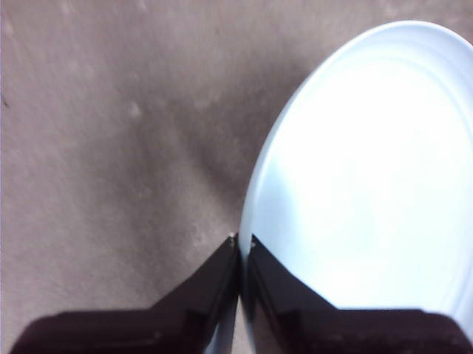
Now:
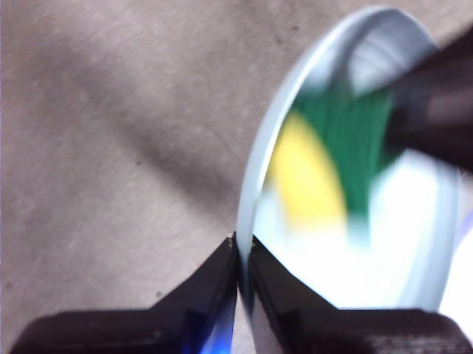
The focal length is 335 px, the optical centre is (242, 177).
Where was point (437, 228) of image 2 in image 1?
out of view
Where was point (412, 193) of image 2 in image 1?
out of view
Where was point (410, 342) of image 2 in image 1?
on the gripper
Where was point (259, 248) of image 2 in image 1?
on the gripper
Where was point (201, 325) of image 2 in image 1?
on the gripper
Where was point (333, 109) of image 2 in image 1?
out of view
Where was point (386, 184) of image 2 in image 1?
out of view
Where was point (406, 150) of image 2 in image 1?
out of view
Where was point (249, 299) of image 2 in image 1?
on the gripper
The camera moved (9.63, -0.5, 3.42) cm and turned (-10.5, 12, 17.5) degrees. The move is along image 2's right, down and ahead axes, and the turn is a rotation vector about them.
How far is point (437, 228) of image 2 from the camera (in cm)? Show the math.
Match in image 1: out of view, so can't triangulate
Estimated depth ≈ 21.5 cm
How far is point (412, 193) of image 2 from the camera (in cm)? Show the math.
Match in image 1: out of view, so can't triangulate
Estimated depth ≈ 20.4 cm
